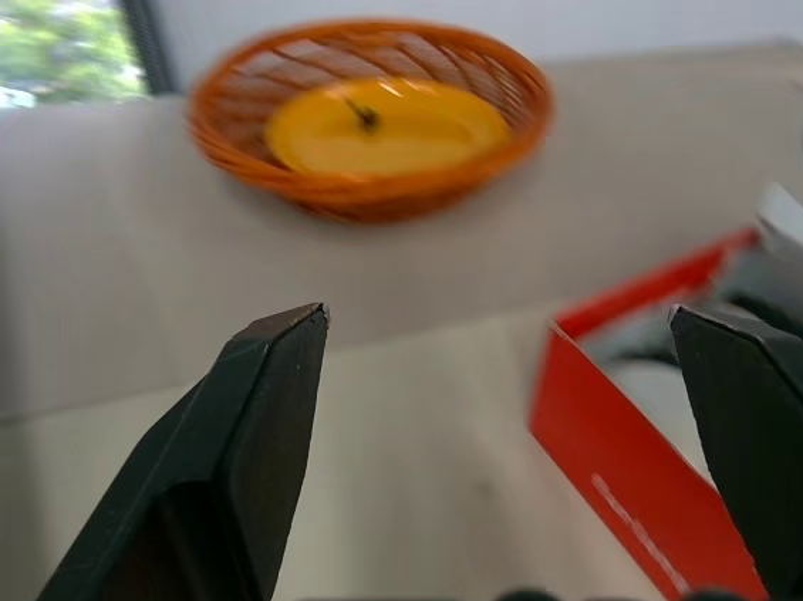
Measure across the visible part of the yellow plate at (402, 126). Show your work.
Physical span: about 19.0 cm
Opposite edges: (267, 126), (506, 126)
Span in the image = 506 - 267 = 239 px
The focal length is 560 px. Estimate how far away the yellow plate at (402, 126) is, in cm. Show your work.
Distance from the camera = focal length * physical span / span in the image = 560 * 19.0 / 239 = 44.5 cm
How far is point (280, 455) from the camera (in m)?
0.075
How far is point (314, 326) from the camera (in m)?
0.094
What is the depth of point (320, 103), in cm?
46.4
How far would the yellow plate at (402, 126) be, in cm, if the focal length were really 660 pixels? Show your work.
Distance from the camera = focal length * physical span / span in the image = 660 * 19.0 / 239 = 52.5 cm
